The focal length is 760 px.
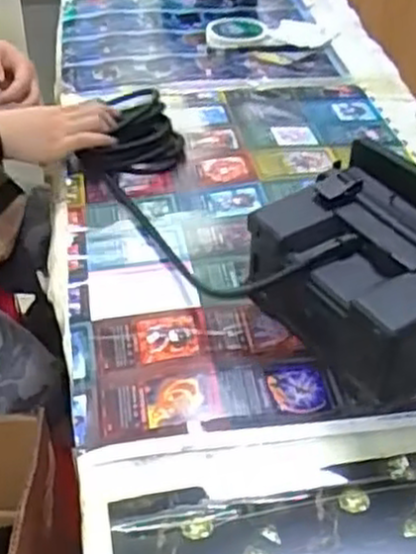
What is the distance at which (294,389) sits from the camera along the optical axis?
562 mm

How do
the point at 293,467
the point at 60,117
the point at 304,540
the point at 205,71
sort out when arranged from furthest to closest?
the point at 205,71 → the point at 60,117 → the point at 293,467 → the point at 304,540

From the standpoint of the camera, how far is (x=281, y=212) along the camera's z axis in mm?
571

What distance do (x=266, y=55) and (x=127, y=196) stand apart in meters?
0.388

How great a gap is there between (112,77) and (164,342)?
1.752ft

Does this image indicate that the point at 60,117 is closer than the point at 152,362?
No

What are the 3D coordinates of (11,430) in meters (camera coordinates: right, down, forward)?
(-0.210, 0.165, 0.797)

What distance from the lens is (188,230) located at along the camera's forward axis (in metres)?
0.740

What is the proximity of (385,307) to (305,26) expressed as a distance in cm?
70.0

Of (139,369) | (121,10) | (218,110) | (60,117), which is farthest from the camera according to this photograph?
(121,10)

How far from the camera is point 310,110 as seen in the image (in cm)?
93.9

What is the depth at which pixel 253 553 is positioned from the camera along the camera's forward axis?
1.458ft

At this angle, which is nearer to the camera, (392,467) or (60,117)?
(392,467)

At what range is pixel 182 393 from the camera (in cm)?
55.4

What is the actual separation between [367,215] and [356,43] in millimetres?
651

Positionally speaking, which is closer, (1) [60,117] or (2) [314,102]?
(1) [60,117]

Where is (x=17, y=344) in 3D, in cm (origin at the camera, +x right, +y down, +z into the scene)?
(-21.7, 7.8, 86.1)

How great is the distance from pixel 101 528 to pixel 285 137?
0.528 meters

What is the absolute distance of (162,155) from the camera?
80.9 cm

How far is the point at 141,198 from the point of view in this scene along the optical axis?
30.91 inches

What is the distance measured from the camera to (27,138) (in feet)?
2.593

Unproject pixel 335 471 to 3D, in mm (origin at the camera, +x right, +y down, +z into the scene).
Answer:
(86, 131, 503)

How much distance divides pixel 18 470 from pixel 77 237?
0.254 m
